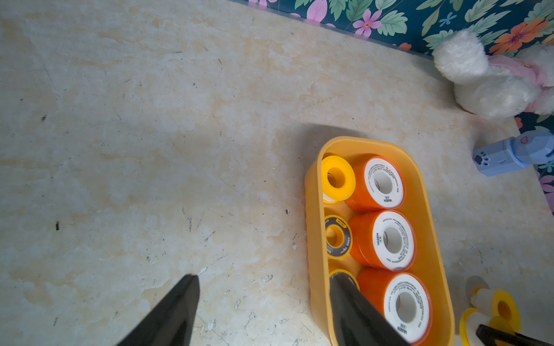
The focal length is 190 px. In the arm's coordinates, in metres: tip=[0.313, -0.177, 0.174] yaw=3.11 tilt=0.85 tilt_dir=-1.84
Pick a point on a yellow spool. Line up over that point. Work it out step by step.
Yellow spool: pixel (337, 172)
Spot straight below the gripper: (235, 262)
Gap right in the image: about 0.130 m
Gap up in the image: about 0.108 m
Image right, in the arm's axes = (cos(yaw), sin(yaw)) = (cos(3.11), sin(3.11)) = (-1.000, 0.032)
Image up, in the arm's axes = (-sin(yaw), cos(yaw)) = (-0.032, -1.000)
Move = gap right * image right + gap up * image up = 0.130 * (-1.000, 0.032) + 0.108 * (-0.032, -1.000) = (-0.133, -0.104) m
Target = tip + move = (0.313, -0.177) + (-0.133, -0.104) = (0.180, -0.281) m
Length of the move = sqrt((-0.133)^2 + (-0.104)^2) = 0.169 m
Lined up before moving (within 0.02 m)? 0.169 >= 0.02, so no
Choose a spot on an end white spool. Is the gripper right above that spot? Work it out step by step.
End white spool: pixel (383, 180)
Spot straight below the gripper: (235, 262)
Gap right in the image: about 0.202 m
Gap up in the image: about 0.101 m
Image right, in the arm's axes = (cos(yaw), sin(yaw)) = (cos(3.11), sin(3.11)) = (-1.000, 0.032)
Image up, in the arm's axes = (-sin(yaw), cos(yaw)) = (-0.032, -1.000)
Move = gap right * image right + gap up * image up = 0.202 * (-1.000, 0.032) + 0.101 * (-0.032, -1.000) = (-0.205, -0.095) m
Target = tip + move = (0.313, -0.177) + (-0.205, -0.095) = (0.108, -0.272) m
Length of the move = sqrt((-0.205)^2 + (-0.095)^2) = 0.226 m
Lined up (within 0.02 m)? 0.226 >= 0.02, so no
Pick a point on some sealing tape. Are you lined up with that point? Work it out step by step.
Sealing tape: pixel (397, 293)
Spot straight below the gripper: (235, 262)
Gap right in the image: about 0.181 m
Gap up in the image: about -0.030 m
Image right, in the arm's axes = (cos(yaw), sin(yaw)) = (cos(3.11), sin(3.11)) = (-1.000, 0.032)
Image up, in the arm's axes = (-sin(yaw), cos(yaw)) = (-0.032, -1.000)
Move = gap right * image right + gap up * image up = 0.181 * (-1.000, 0.032) + (-0.030) * (-0.032, -1.000) = (-0.180, 0.036) m
Target = tip + move = (0.313, -0.177) + (-0.180, 0.036) = (0.133, -0.141) m
Length of the move = sqrt((-0.180)^2 + 0.036^2) = 0.184 m
Lined up (within 0.02 m)? 0.184 >= 0.02, so no
